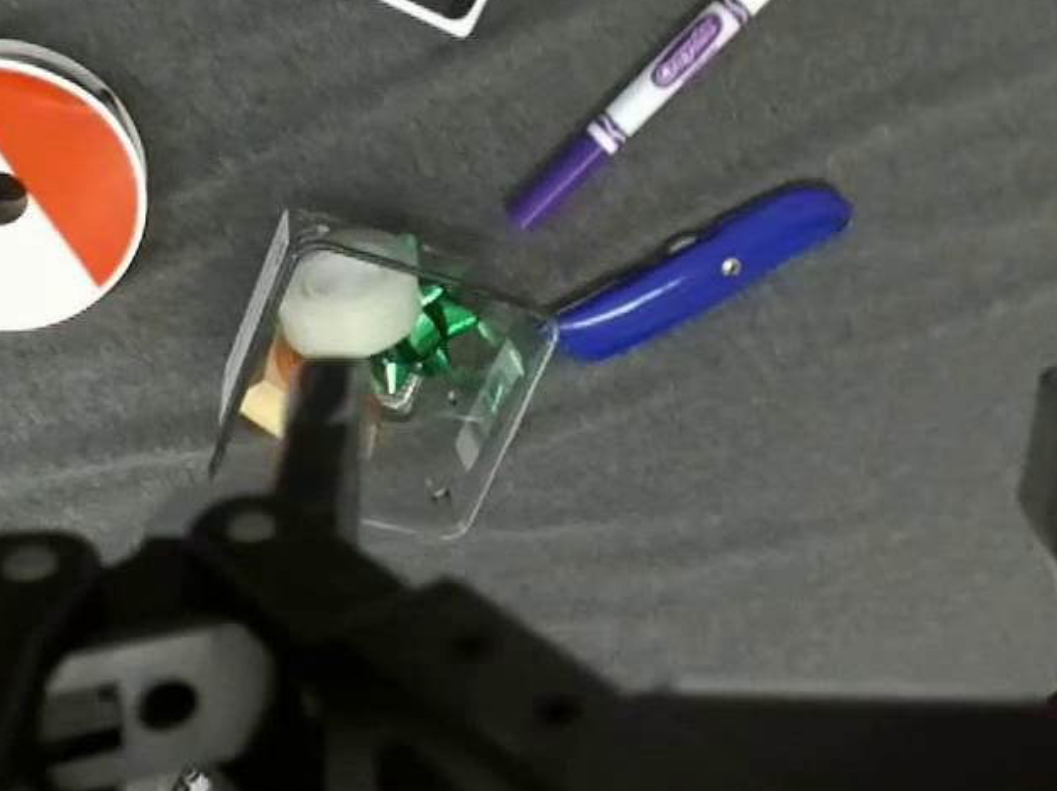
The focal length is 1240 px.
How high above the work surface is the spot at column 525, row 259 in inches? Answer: 0.0 inches
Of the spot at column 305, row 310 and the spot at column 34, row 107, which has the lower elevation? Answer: The spot at column 34, row 107
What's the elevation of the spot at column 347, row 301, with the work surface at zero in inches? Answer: 2.4 inches
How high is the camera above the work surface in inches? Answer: 17.9 inches
